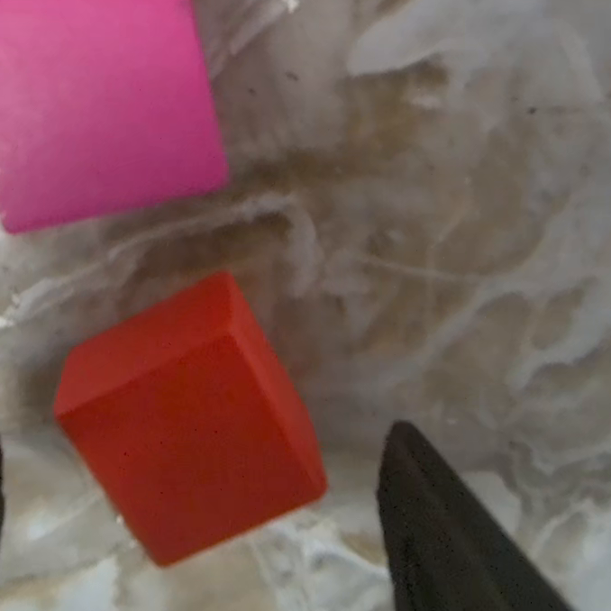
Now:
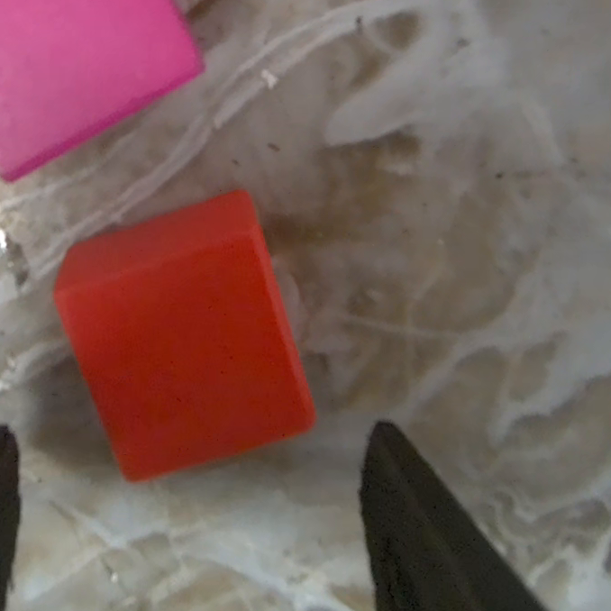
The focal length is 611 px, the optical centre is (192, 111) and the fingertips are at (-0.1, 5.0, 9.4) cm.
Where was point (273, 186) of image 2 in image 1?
[291, 119]
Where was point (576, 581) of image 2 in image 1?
[592, 534]
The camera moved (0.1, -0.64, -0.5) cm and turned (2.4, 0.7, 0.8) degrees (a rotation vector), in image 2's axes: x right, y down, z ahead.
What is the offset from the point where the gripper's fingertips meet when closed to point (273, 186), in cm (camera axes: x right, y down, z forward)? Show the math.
In image 1: (291, 119)
Lens distortion: small, but non-square pixels can throw off triangulation
Depth by eye ≈ 9.5 cm
Right of the camera = (x − centre x) × depth ÷ focal length = (273 − 192) × 9.5 ÷ 611 = 1.3 cm
Down from the camera = (y − centre y) × depth ÷ focal length = (186 − 111) × 9.5 ÷ 611 = 1.2 cm
Offset = (right, down, depth) − fingertips = (1.3, 1.2, 9.5) − (-0.1, 5.0, 9.4) = (1.4, -3.8, 0.1) cm
Between the fingers? no
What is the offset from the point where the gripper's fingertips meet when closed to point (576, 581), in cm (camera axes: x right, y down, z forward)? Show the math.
In image 1: (592, 534)
Lens distortion: small
Corrected for the turn = (592, 534) rotated by (-2.4, -0.7, -0.8) degrees = (600, 564)
Disparity in x = 600 − 576 = 24 px
Pixels from centre = 600 − 192 = 408 px
Depth = (focal length × move right − pixels from centre × move ahead) ÷ disparity = (611 × 0.1 − 408 × (-0.5)) ÷ 24 = (61.1 − (-204)) ÷ 24 = 265.1 ÷ 24 = 11.0 cm
Right of the camera ≈ 7.0 cm
Down from the camera ≈ 8.0 cm
Offset = (right, down, depth) − fingertips = (7.0, 8.0, 11.0) − (-0.1, 5.0, 9.4) = (7.1, 3.0, 1.6) cm
Between the fingers? no
